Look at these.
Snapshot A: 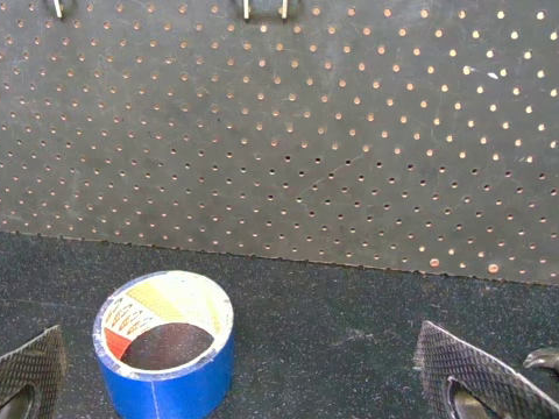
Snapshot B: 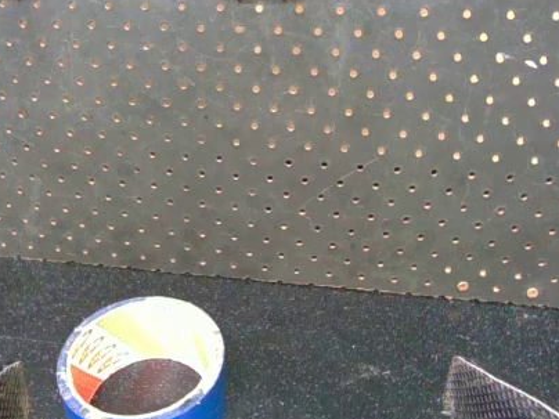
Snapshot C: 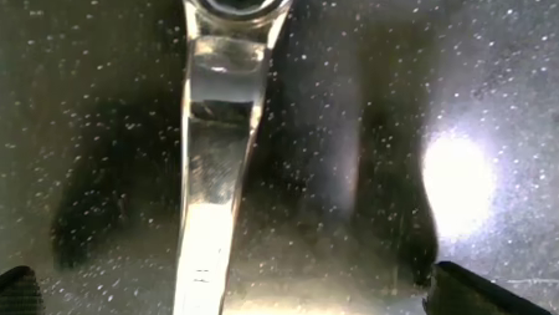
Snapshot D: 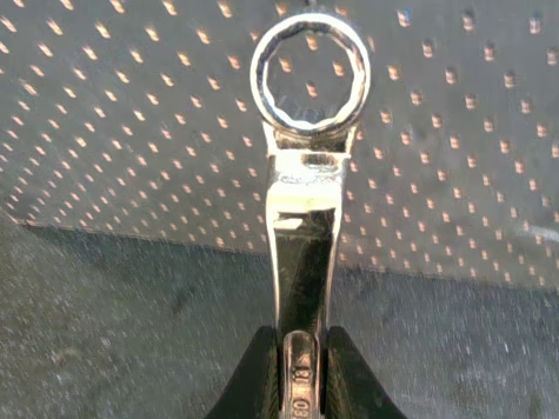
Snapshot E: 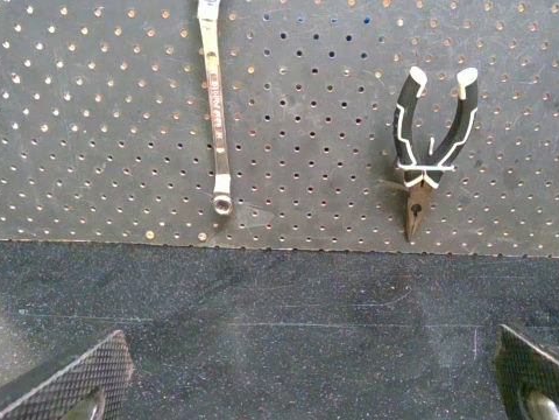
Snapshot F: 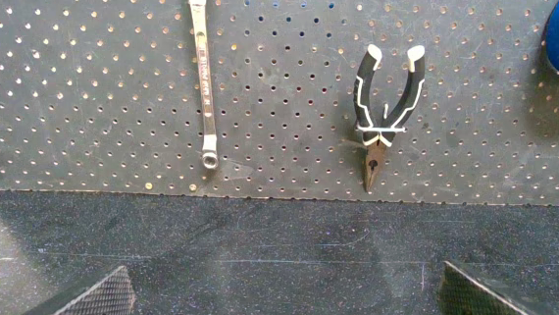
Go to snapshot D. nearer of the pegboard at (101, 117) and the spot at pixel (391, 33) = spot at pixel (391, 33)
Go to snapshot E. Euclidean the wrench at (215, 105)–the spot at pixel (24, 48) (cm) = 15.7
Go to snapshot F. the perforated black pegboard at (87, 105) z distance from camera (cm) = 33.2
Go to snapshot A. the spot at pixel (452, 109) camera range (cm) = 31.2
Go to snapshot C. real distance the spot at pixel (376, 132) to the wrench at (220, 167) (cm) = 3.5
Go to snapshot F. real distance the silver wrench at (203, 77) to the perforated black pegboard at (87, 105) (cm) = 13.2
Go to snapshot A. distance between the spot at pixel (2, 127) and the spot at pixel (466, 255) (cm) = 44.9
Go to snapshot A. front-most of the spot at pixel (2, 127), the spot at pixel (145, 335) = spot at pixel (145, 335)
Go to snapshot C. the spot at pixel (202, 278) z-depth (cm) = 9.5
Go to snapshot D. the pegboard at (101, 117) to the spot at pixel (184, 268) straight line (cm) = 14.6
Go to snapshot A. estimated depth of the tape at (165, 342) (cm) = 27.8
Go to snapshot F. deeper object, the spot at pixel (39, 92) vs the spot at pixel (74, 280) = spot at pixel (39, 92)
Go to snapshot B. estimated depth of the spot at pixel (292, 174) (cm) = 33.9
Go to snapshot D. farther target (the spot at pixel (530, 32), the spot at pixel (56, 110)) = spot at pixel (56, 110)
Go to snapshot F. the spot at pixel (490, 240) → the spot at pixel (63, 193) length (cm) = 48.2
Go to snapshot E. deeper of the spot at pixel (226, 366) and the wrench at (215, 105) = wrench at (215, 105)
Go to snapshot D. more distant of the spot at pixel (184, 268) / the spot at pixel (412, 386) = spot at pixel (184, 268)
